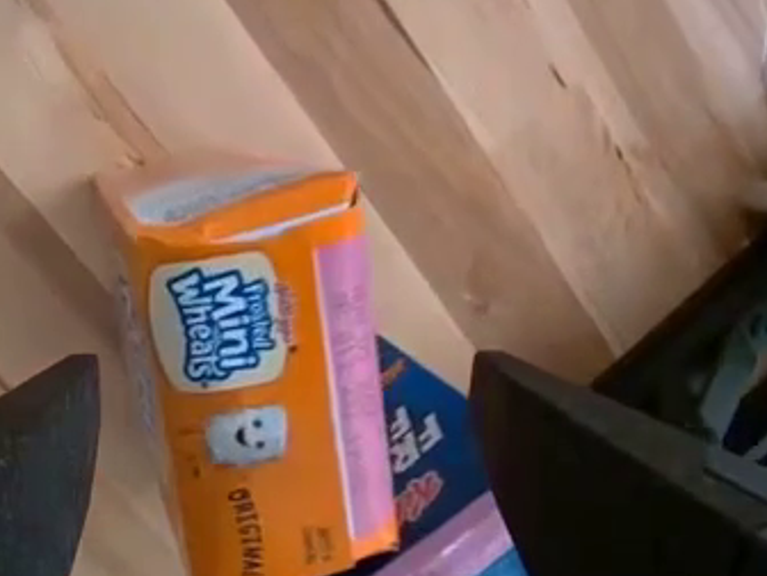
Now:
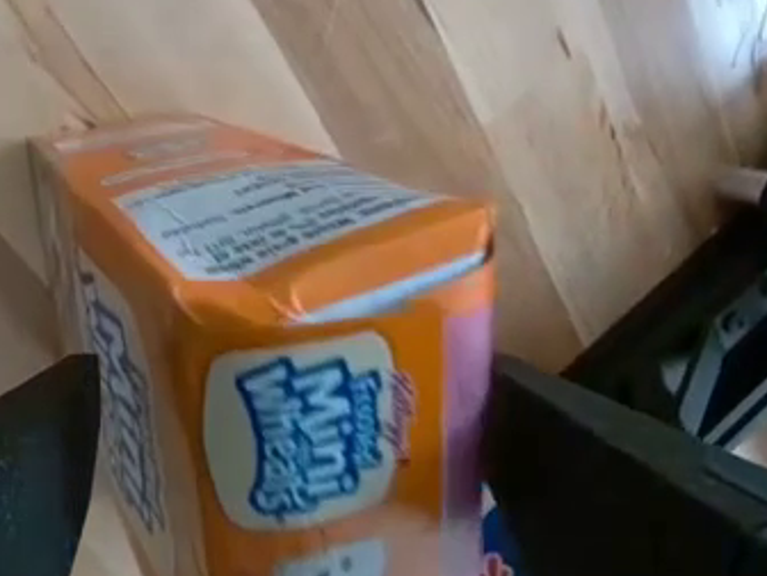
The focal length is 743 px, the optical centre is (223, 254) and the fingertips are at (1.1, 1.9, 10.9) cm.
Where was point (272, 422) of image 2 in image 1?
[192, 313]
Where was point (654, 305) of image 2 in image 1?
[681, 313]
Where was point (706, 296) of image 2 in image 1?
[729, 301]
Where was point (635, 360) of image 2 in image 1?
[661, 365]
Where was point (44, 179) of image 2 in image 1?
[99, 204]
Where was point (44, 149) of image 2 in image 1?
[98, 180]
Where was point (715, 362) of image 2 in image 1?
[744, 365]
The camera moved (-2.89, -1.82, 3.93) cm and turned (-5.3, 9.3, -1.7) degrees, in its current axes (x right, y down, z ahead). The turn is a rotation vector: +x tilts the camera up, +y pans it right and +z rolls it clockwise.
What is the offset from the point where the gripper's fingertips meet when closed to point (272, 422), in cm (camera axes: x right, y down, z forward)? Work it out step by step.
In image 1: (192, 313)
Lens distortion: small
With the camera's turn undone = (192, 313) rotated by (5.3, -9.3, 1.7) degrees = (69, 242)
Parallax in x = 69 − 272 = -203 px
Pixels from centre = 69 − 223 = -154 px
Depth = (focal length × move right − pixels from centre × move ahead) ÷ parallax = (743 × (-2.89) − (-154) × 3.93) ÷ (-203) = (-2147.27 − (-605.22)) ÷ (-203) = -1542.05 ÷ (-203) = 7.6 cm
Right of the camera = (x − centre x) × depth ÷ focal length = (272 − 223) × 7.6 ÷ 743 = 0.5 cm
Down from the camera = (y − centre y) × depth ÷ focal length = (422 − 254) × 7.6 ÷ 743 = 1.7 cm
From the fingertips = (right, down, depth) − fingertips = (0.5, 1.7, 7.6) − (1.1, 1.9, 10.9) = (-0.6, -0.2, -3.3) cm
Between the fingers? maybe
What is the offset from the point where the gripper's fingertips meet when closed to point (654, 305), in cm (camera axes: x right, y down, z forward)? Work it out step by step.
In image 1: (681, 313)
Lens distortion: small
With the camera's turn undone = (681, 313) rotated by (5.3, -9.3, 1.7) degrees = (526, 253)
Parallax in x = 526 − 654 = -128 px
Pixels from centre = 526 − 223 = 303 px
Depth = (focal length × move right − pixels from centre × move ahead) ÷ parallax = (743 × (-2.89) − 303 × 3.93) ÷ (-128) = (-2147.27 − 1190.79) ÷ (-128) = -3338.06 ÷ (-128) = 26.1 cm
Right of the camera ≈ 15.3 cm
Down from the camera ≈ 1.8 cm
From the fingertips = (right, down, depth) − fingertips = (15.3, 1.8, 26.1) − (1.1, 1.9, 10.9) = (14.2, -0.1, 15.2) cm
Between the fingers? no
